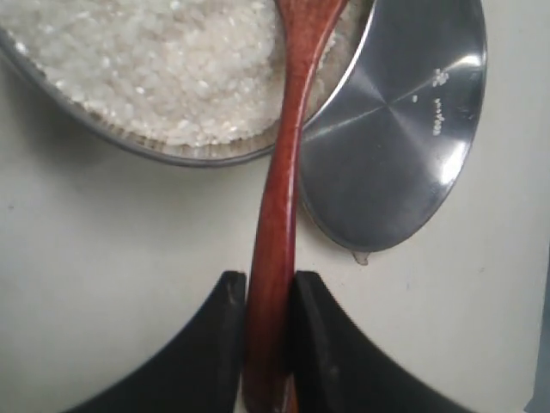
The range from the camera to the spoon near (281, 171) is 0.113 m.
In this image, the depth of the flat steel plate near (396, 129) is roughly 0.295 m.
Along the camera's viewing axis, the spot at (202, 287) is 0.233 m out.
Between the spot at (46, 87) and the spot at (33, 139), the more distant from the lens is the spot at (33, 139).
